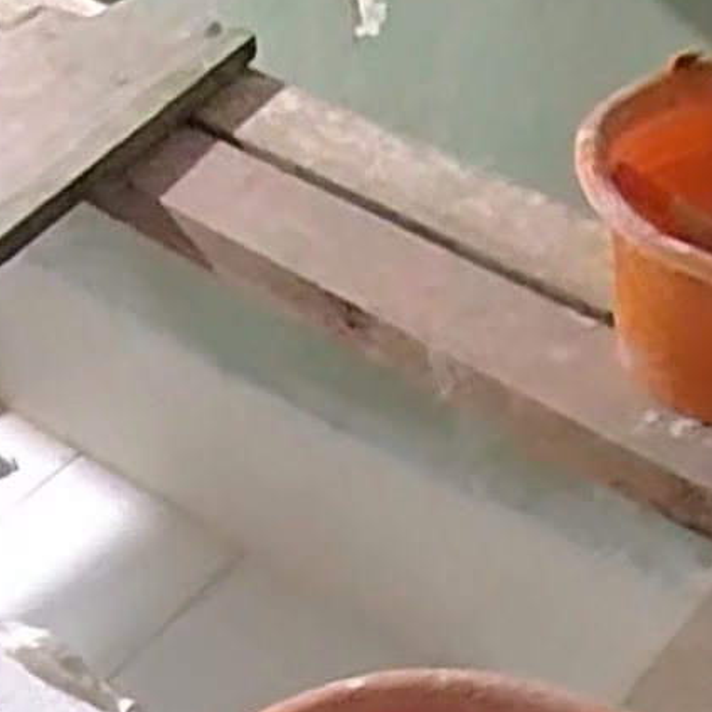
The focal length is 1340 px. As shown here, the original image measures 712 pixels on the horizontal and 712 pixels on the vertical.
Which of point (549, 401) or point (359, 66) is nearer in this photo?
point (549, 401)

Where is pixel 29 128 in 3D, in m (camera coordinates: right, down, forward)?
(-0.276, -0.191, 1.138)

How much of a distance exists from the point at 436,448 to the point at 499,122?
52.5cm

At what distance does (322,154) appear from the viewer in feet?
3.867

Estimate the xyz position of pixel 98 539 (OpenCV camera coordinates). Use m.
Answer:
(-0.479, 0.340, 2.445)

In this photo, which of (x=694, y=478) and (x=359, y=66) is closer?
(x=694, y=478)

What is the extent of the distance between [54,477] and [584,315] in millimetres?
1660

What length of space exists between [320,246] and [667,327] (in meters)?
0.337

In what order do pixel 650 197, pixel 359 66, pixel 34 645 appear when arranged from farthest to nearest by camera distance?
pixel 359 66 > pixel 650 197 > pixel 34 645

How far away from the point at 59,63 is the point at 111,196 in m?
0.182

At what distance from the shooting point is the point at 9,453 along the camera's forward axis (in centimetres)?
253.1

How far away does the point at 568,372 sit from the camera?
98.2cm

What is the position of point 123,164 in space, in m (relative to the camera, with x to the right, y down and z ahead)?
(-0.197, -0.161, 1.145)

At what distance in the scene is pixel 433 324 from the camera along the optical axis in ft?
3.302

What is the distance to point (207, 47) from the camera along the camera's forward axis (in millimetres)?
1221

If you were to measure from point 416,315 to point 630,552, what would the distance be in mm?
857

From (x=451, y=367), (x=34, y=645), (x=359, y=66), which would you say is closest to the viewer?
(x=34, y=645)

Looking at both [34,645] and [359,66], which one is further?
[359,66]

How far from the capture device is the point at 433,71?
1.551 m

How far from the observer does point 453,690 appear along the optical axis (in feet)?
1.639

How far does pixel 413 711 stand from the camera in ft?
1.641

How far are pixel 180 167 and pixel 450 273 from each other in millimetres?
259

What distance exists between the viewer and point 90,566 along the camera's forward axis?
94.77 inches
